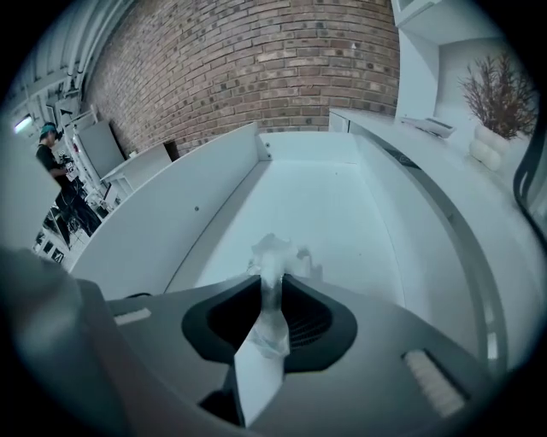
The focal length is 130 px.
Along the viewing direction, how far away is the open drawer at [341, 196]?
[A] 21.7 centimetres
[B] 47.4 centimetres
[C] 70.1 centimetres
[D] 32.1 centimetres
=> A
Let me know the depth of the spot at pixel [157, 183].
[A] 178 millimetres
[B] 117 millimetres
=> B
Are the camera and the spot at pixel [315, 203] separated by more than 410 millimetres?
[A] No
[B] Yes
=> A
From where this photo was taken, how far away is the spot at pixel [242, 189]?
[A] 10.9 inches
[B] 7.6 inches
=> A
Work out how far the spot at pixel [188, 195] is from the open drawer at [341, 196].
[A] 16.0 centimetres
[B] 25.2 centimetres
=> B
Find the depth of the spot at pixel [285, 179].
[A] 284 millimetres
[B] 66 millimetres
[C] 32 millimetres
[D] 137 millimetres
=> A
